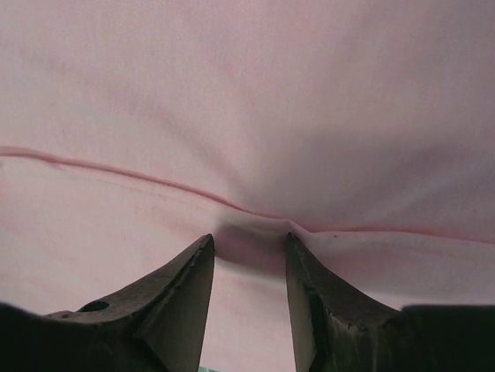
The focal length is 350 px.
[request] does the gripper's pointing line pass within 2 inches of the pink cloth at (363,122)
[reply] no
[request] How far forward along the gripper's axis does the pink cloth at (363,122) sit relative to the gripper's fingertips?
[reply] Around 1.5 centimetres to go.
